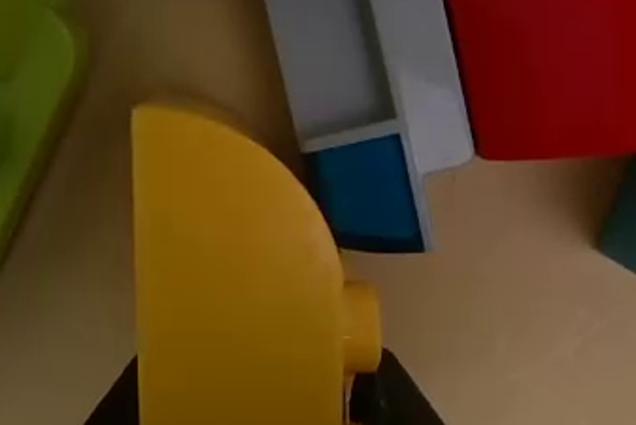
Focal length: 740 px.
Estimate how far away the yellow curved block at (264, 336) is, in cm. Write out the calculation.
Actual size ≈ 2.3 cm
Edge pixels: (138, 340), (377, 333)
Size in pixels = √((377 - 138)² + (340 - 333)²) = 239 px
Distance from the camera = focal length · actual size / size in pixels = 740 · 2.3 / 239 = 7.1 cm
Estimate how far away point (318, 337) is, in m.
0.067
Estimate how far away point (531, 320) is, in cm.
10.1
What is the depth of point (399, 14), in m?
0.082
